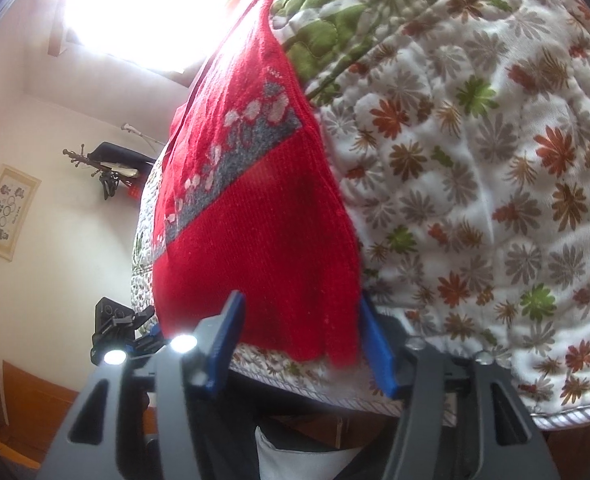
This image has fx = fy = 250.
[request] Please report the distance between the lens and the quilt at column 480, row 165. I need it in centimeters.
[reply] about 5.5 cm
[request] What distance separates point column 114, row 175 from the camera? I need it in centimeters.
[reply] about 178.0 cm
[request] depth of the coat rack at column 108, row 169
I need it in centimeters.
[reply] about 177.1 cm
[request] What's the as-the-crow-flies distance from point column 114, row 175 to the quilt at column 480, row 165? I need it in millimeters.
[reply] about 2501 mm
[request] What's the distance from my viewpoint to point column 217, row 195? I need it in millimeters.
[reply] about 144 mm
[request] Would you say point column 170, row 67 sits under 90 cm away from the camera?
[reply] no
